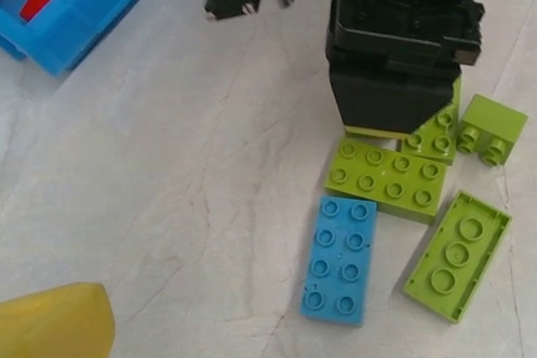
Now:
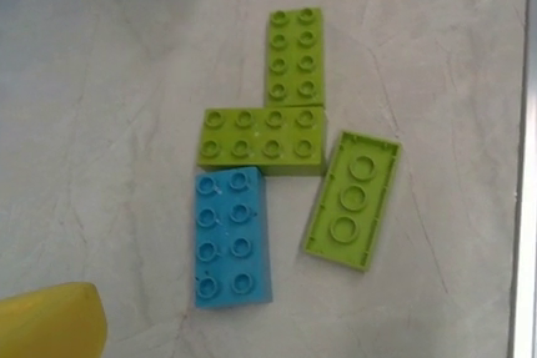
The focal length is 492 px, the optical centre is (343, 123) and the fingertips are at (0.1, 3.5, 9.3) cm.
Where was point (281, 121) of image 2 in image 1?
[407, 167]
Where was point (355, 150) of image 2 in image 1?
[467, 210]
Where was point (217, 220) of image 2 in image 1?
[334, 241]
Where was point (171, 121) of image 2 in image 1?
[304, 138]
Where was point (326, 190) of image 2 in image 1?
[434, 240]
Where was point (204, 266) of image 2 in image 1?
[314, 279]
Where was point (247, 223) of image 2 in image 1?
[360, 252]
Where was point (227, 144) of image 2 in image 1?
[355, 175]
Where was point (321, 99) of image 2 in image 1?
[451, 156]
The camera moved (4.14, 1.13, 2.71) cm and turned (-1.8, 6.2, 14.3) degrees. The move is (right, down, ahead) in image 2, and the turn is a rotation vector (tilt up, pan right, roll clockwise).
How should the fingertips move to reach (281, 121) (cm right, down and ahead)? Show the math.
In image 1: (407, 167)
Lens distortion: small
With the camera's turn undone = (407, 167) rotated by (1.8, -6.2, -14.3) degrees = (361, 141)
Parallax in x = 361 - 281 = 80 px
Pixels from centre = 361 - 343 = 18 px
Depth = (focal length * move right - pixels from centre * move ahead) / parallax = (492 * 4.14 - 18 * 2.71) / 80 = (2036.88 - 48.78) / 80 = 1988.1 / 80 = 24.9 cm
Right of the camera = (x - centre x) * depth / focal length = (281 - 343) * 24.9 / 492 = -3.1 cm
Down from the camera = (y - centre y) * depth / focal length = (121 - 123) * 24.9 / 492 = -0.1 cm
From the fingertips = (right, down, depth) - fingertips = (-3.1, -0.1, 24.9) - (0.1, 3.5, 9.3) = (-3.2, -3.6, 15.6) cm
If I closed now, would that point be between the fingertips? no
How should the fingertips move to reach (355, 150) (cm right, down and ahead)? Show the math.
In image 1: (467, 210)
Lens distortion: small
With the camera's turn undone = (467, 210) rotated by (1.8, -6.2, -14.3) degrees = (427, 167)
Parallax in x = 427 - 355 = 72 px
Pixels from centre = 427 - 343 = 84 px
Depth = (focal length * move right - pixels from centre * move ahead) / parallax = (492 * 4.14 - 84 * 2.71) / 72 = (2036.88 - 227.64) / 72 = 1809.24 / 72 = 25.1 cm
Right of the camera = (x - centre x) * depth / focal length = (355 - 343) * 25.1 / 492 = 0.6 cm
Down from the camera = (y - centre y) * depth / focal length = (150 - 123) * 25.1 / 492 = 1.4 cm
From the fingertips = (right, down, depth) - fingertips = (0.6, 1.4, 25.1) - (0.1, 3.5, 9.3) = (0.5, -2.1, 15.8) cm
If I closed now, would that point be between the fingertips? no
